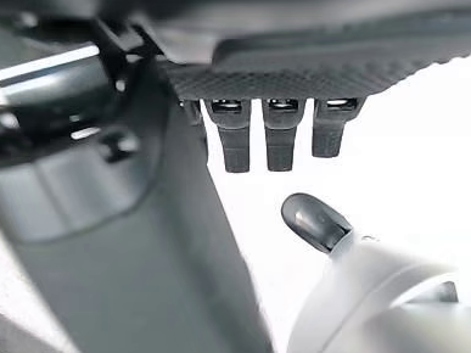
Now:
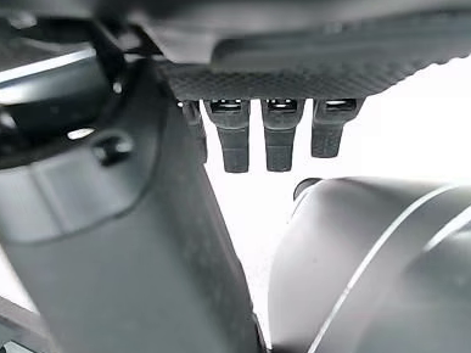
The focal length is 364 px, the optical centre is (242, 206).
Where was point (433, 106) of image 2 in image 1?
[414, 140]
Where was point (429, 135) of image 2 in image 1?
[407, 167]
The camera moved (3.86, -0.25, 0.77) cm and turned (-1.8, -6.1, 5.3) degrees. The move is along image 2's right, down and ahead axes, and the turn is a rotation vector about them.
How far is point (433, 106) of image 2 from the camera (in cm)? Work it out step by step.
Match in image 1: (414, 140)
Lens distortion: small
Without the rotation = (414, 140) rotated by (1.8, 6.1, -5.3) degrees = (457, 105)
Parallax in x = 457 - 433 = 24 px
Pixels from centre = 457 - 242 = 215 px
Depth = (focal length * move right - pixels from centre * move ahead) / parallax = (364 * 3.86 - 215 * 0.77) / 24 = (1405.04 - 165.55) / 24 = 1239.49 / 24 = 51.6 cm
